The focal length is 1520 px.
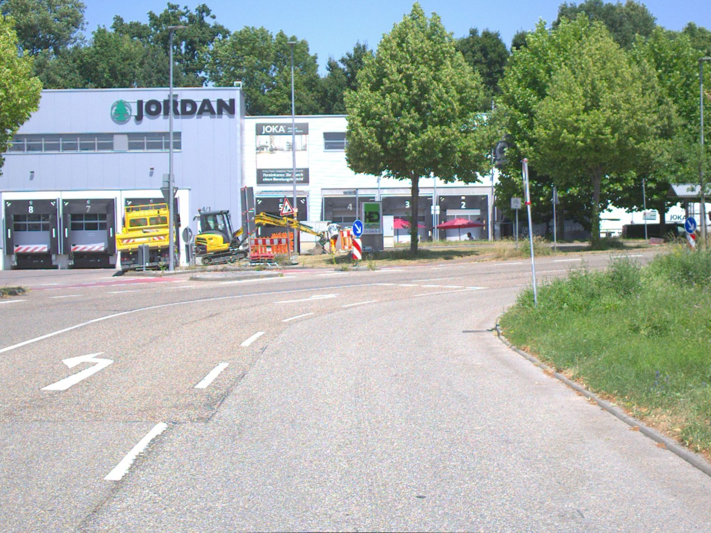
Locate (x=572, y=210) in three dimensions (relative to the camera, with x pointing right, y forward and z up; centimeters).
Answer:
(1084, 7608, 277)

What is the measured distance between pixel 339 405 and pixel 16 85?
74.9 ft

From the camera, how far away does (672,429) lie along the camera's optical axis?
11.7m

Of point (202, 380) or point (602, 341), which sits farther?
point (602, 341)

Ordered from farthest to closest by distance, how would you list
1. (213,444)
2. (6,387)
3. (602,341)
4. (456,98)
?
1. (456,98)
2. (602,341)
3. (6,387)
4. (213,444)

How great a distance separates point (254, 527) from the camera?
26.1 feet

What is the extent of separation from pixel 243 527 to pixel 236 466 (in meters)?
2.21

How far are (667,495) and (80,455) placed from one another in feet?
13.3

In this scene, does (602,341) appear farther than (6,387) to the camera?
Yes

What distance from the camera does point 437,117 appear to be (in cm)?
6290

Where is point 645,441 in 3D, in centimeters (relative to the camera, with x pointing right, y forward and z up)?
(220, 1159, -132)

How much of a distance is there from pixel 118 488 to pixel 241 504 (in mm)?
999

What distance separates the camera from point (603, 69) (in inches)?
2476

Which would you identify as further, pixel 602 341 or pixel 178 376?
pixel 602 341

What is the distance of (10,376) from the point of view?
1623cm

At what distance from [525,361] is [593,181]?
5461cm

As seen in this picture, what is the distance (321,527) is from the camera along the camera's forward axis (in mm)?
7982

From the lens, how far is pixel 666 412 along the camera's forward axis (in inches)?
497

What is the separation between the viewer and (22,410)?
13.2 m

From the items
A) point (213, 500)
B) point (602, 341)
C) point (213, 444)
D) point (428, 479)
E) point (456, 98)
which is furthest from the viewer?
point (456, 98)

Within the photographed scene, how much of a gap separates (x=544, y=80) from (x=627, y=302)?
52864 millimetres

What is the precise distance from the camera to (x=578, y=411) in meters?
13.5

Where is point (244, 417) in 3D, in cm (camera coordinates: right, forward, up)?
(-94, 1285, -127)
